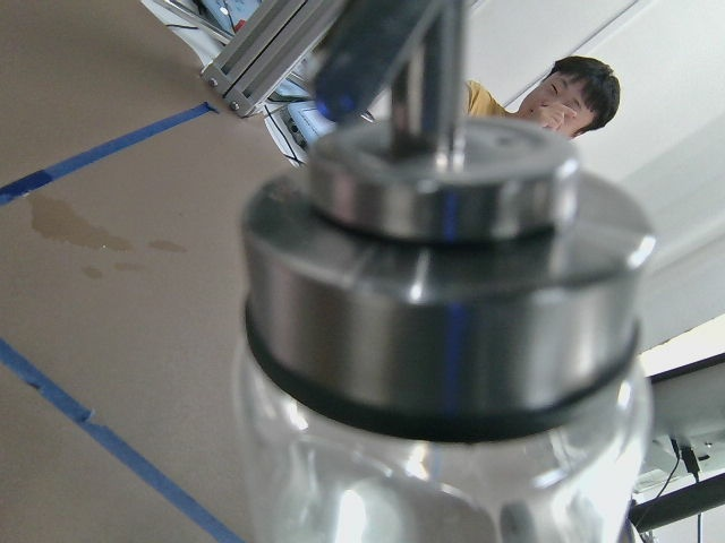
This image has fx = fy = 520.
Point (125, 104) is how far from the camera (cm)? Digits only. 45.8
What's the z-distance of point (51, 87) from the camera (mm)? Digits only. 405
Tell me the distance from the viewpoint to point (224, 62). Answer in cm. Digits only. 55.2
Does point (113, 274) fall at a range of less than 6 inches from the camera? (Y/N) N
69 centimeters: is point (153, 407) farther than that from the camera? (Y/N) N
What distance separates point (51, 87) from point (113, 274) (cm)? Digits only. 17.2
